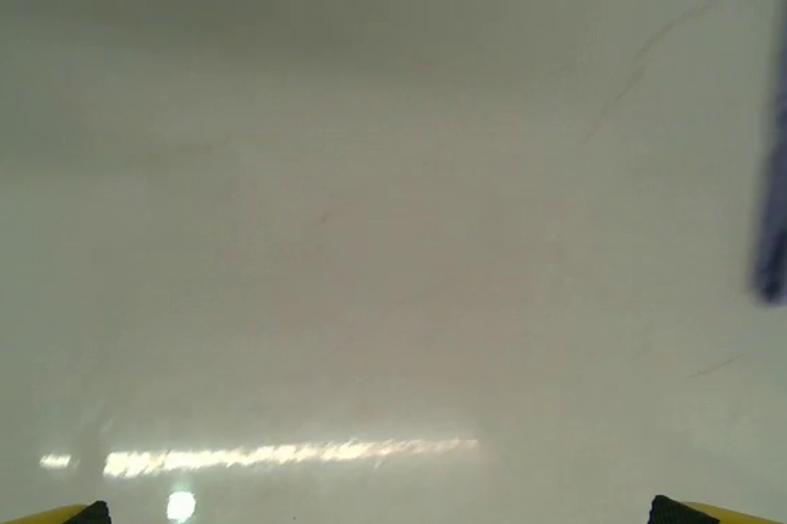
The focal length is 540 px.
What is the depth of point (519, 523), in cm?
26.6
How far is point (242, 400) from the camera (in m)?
0.207
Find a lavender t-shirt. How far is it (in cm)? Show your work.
Location: (784, 206)
Edge pixels: (779, 52), (779, 304)
Size in the image = 304 - 52 = 252 px
True size ≈ 12.0 cm
Distance from the camera = focal length · true size / size in the image = 540 · 12.0 / 252 = 25.7 cm
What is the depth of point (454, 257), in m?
0.217
